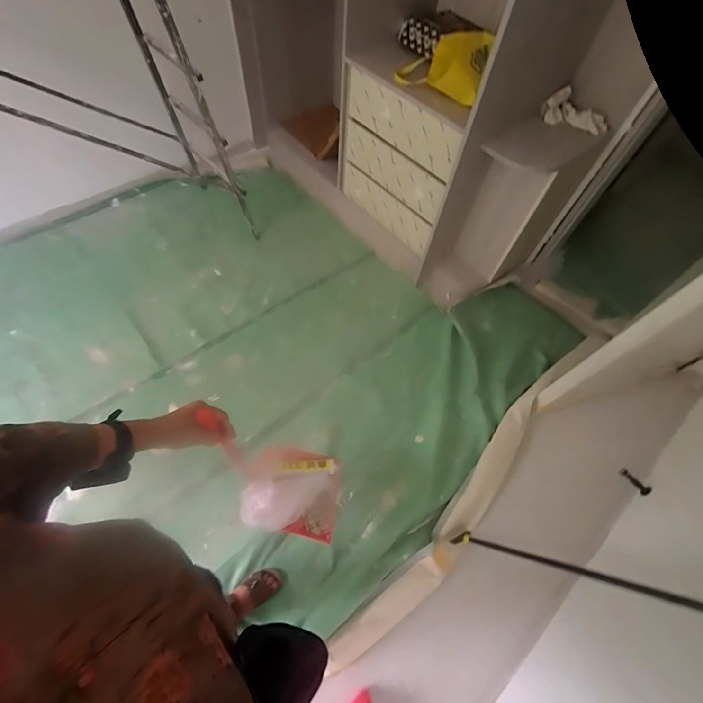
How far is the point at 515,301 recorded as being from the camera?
174.3 centimetres

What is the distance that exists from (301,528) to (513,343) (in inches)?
48.11

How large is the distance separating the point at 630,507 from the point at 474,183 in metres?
1.345

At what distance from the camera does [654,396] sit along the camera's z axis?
1568 mm

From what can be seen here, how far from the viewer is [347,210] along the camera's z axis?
1.944 meters

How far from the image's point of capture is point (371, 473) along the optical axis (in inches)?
52.56

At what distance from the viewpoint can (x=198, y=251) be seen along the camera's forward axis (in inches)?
72.48

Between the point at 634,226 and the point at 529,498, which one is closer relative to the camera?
the point at 529,498

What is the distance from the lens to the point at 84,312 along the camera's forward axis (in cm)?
161.4

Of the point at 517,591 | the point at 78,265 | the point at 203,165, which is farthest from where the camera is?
the point at 203,165

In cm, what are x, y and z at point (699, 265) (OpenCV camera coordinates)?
(85.4, -21.2, 85.2)

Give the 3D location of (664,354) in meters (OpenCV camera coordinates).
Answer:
(1.369, 0.011, 1.518)

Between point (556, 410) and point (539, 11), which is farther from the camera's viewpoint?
point (556, 410)

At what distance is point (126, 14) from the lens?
3.868 ft

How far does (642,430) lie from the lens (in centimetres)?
141.1

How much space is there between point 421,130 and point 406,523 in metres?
1.482

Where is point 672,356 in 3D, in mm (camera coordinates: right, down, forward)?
(1392, 24, 1505)

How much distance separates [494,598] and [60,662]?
126.4cm

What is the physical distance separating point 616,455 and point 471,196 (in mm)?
1169

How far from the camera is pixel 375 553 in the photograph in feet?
3.829

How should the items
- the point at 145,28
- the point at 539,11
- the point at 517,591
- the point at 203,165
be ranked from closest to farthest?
the point at 539,11 → the point at 517,591 → the point at 145,28 → the point at 203,165

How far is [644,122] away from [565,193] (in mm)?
325

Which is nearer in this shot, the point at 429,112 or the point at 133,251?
the point at 429,112
